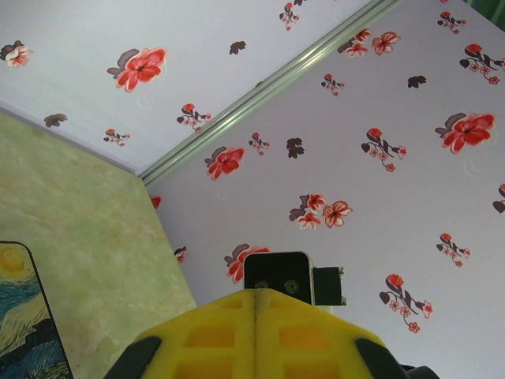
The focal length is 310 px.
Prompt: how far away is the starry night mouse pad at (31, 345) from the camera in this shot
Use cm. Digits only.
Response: 25.3

